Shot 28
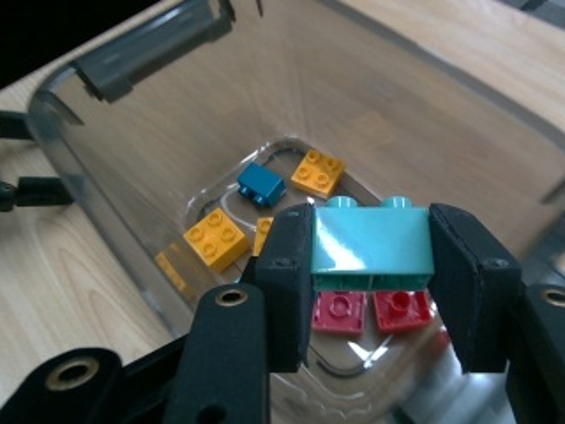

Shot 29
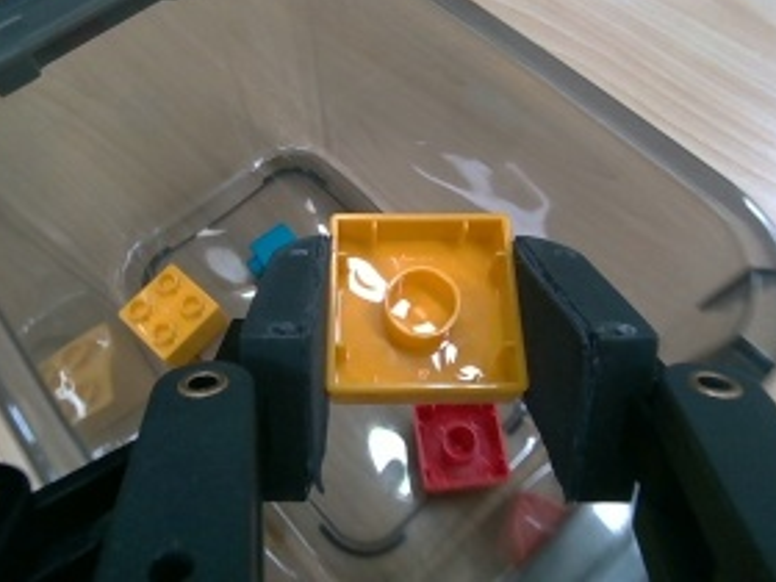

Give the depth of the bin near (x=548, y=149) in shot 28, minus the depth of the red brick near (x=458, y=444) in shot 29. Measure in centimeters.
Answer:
-7.0
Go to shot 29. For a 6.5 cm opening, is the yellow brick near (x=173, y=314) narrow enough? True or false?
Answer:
true
